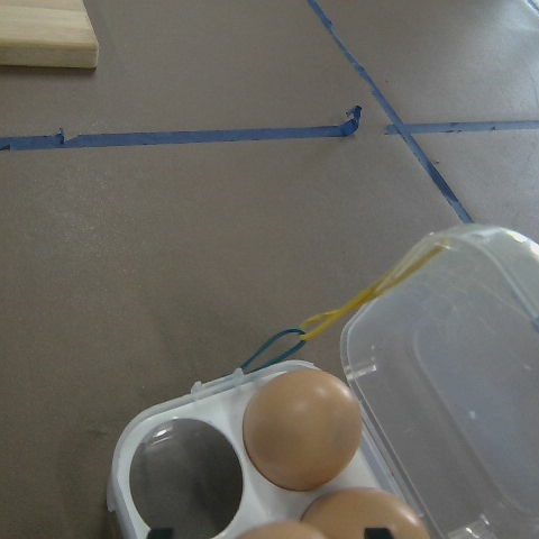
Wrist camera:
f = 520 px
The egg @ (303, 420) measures 4.6 cm across.
